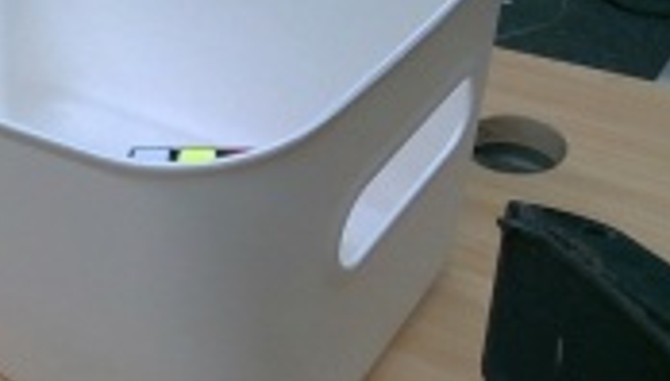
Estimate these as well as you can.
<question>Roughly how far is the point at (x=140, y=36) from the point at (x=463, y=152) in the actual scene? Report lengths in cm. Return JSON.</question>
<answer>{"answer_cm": 18.3}</answer>
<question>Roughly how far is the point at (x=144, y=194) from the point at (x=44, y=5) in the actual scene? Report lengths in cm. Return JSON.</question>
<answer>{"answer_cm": 27.2}</answer>
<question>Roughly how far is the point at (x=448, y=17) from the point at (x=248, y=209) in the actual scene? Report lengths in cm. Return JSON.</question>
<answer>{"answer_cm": 8.3}</answer>
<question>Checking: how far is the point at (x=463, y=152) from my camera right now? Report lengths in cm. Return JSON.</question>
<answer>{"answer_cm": 30.4}</answer>
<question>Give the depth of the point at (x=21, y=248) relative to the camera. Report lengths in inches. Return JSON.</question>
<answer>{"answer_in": 8.8}</answer>
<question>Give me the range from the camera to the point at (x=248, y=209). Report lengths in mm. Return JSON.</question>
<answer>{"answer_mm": 187}</answer>
